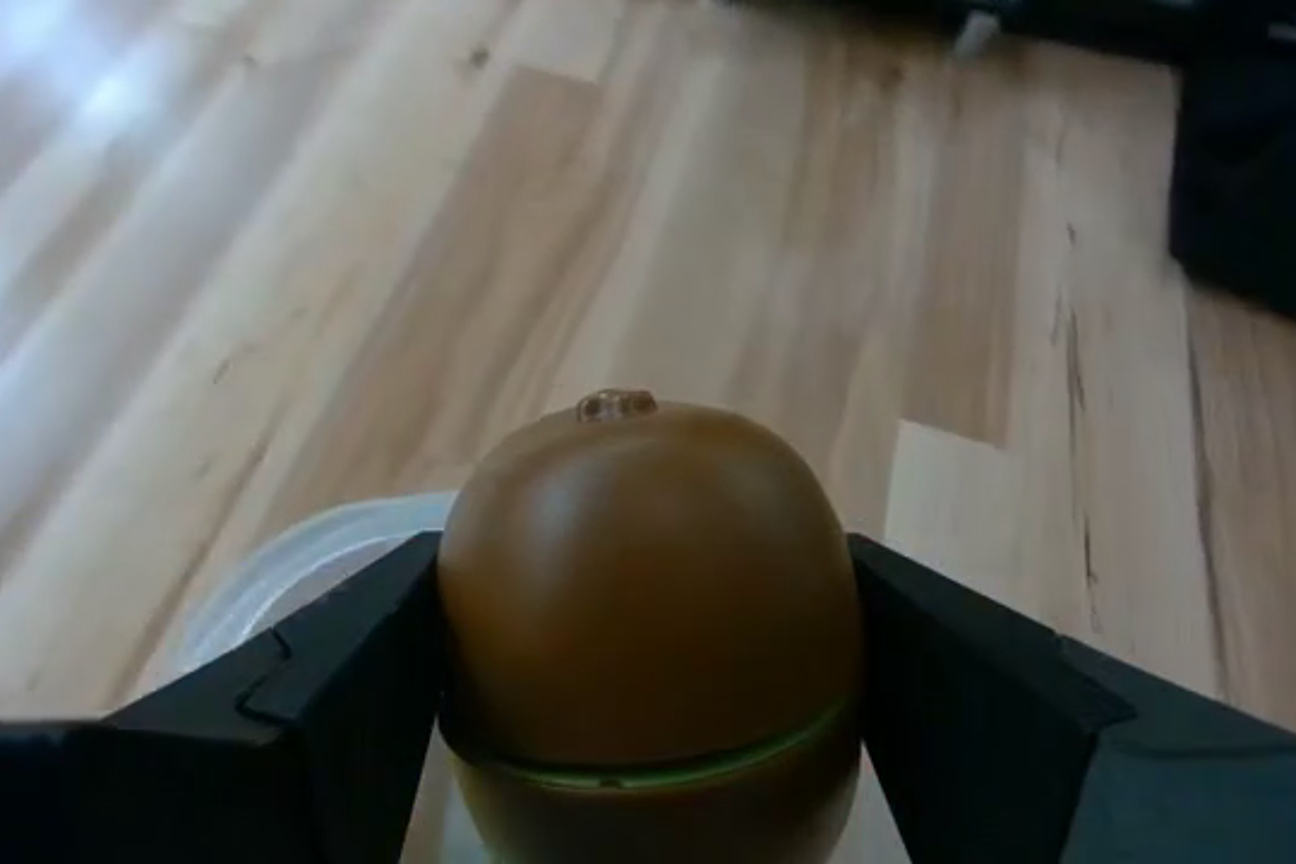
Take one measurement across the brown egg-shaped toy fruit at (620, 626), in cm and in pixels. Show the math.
True span ≈ 4.7 cm
Edges: (450, 628), (858, 625)
Span in pixels = sqrt((858 - 450)^2 + (628 - 625)^2) = 408 px
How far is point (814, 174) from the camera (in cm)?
28.0
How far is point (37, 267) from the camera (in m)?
0.248
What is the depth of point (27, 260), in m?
0.250
